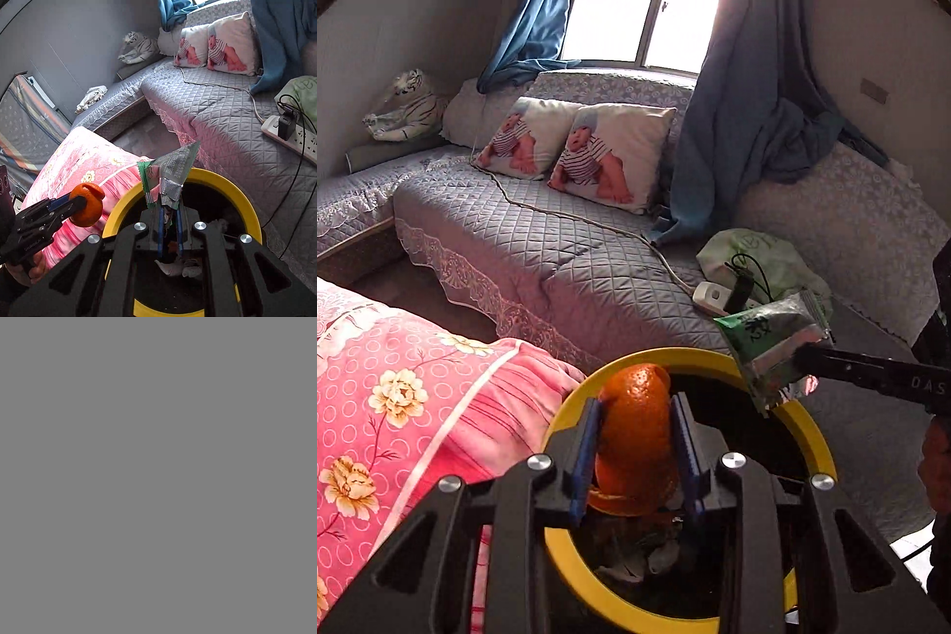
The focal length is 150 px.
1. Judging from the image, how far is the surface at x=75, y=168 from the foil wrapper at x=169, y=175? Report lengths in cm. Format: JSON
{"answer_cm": 40.0}
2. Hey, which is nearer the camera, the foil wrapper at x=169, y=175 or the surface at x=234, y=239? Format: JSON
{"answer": "surface at x=234, y=239"}
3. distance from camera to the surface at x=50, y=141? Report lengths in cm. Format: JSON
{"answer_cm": 174.9}
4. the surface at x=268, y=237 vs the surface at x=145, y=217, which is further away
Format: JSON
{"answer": "surface at x=268, y=237"}
